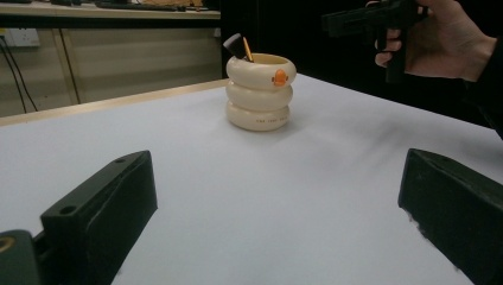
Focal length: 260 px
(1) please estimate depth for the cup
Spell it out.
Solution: thirty-five centimetres
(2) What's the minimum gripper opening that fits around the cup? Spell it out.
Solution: ten centimetres
